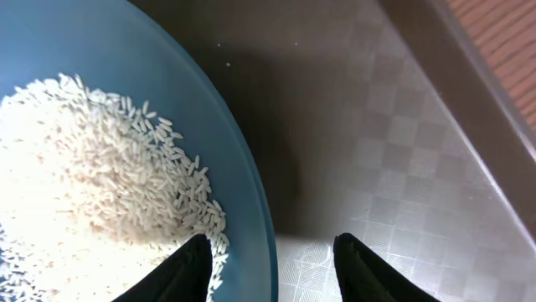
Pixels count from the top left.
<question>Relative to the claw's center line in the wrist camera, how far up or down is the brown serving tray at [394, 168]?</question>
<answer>up: 0.5 in</answer>
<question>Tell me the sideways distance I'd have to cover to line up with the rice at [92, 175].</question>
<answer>left: 3.3 in</answer>
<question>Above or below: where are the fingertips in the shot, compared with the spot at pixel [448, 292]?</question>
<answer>above</answer>
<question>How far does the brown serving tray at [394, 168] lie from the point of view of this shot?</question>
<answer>4.8 in</answer>
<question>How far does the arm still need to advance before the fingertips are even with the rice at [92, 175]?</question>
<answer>1.5 in</answer>
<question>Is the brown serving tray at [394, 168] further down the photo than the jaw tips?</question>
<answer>no</answer>
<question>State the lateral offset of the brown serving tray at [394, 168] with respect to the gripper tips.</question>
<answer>right: 2.2 in</answer>
